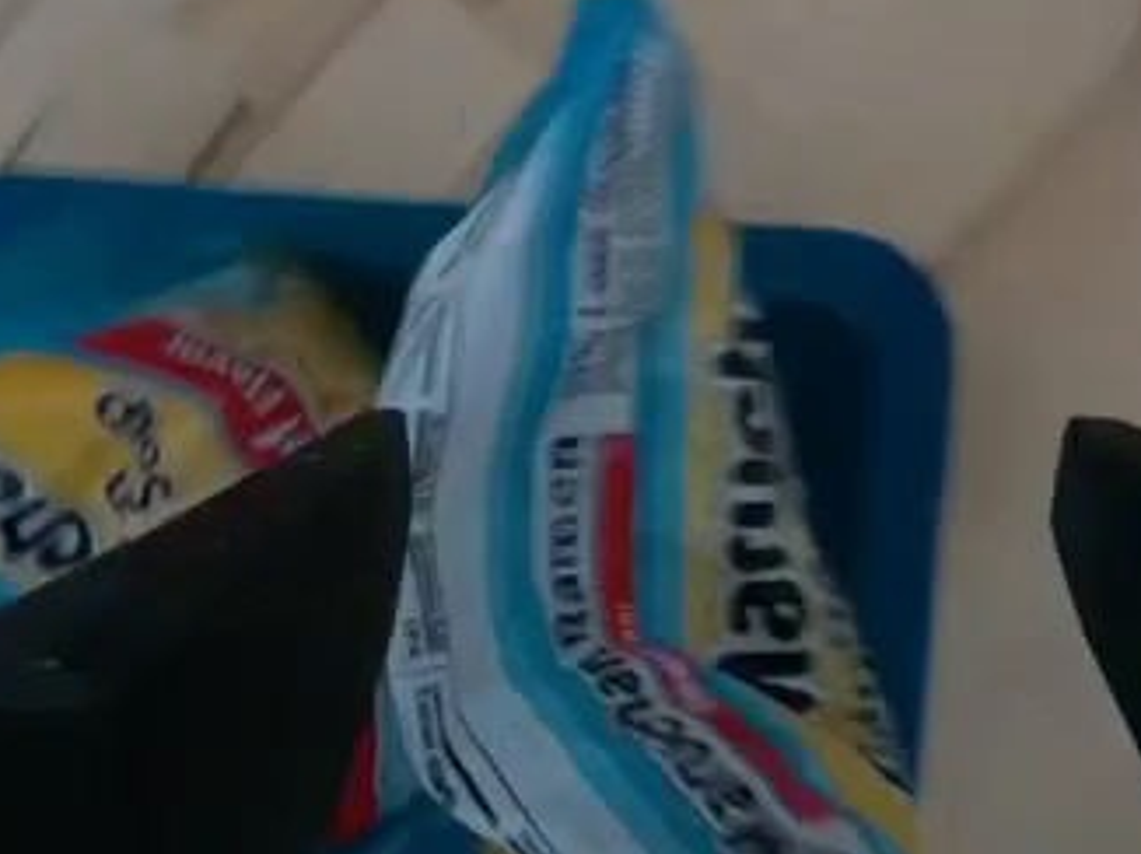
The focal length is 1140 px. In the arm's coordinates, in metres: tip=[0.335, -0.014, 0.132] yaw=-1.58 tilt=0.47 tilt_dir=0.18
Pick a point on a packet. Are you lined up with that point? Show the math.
Packet: pixel (558, 418)
Going straight down, the gripper lands at: (751, 428)
Gap right in the image ≈ -0.021 m
Gap up in the image ≈ 0.004 m
Image right, in the arm's axes = (cos(yaw), sin(yaw)) = (cos(-1.58), sin(-1.58)) = (-0.009, -1.000)
Image up, in the arm's axes = (-sin(yaw), cos(yaw)) = (1.000, -0.009)
Move = gap right × image right + gap up × image up = -0.021 × (-0.009, -1.000) + 0.004 × (1.000, -0.009) = (0.004, 0.021) m
Goal = tip + move = (0.335, -0.014) + (0.004, 0.021) = (0.339, 0.007) m
Distance to move = √(0.004² + 0.021²) = 0.021 m
Lined up (within 0.02 m)? 0.021 ≥ 0.02, so no
